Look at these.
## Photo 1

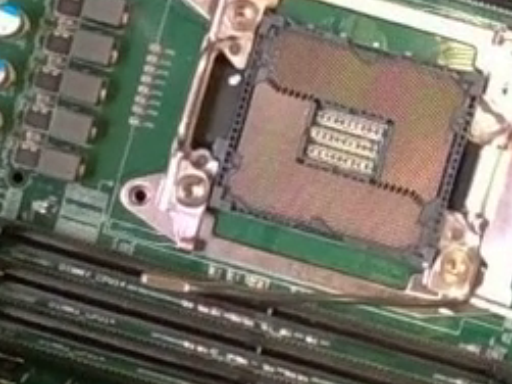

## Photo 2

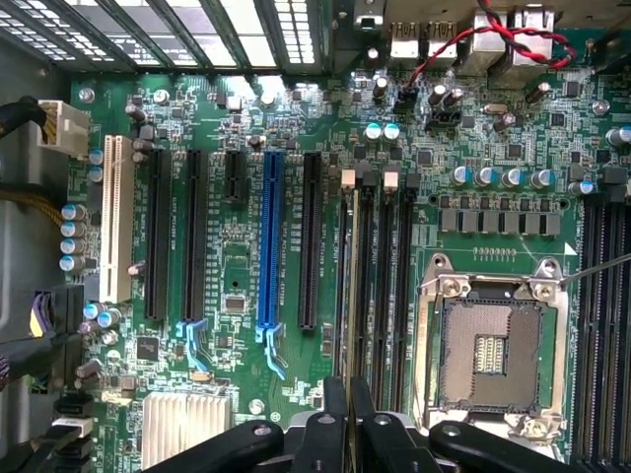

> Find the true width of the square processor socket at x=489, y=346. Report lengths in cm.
Approx. 5 cm
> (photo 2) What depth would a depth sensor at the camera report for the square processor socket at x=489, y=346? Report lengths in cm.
Approx. 20 cm
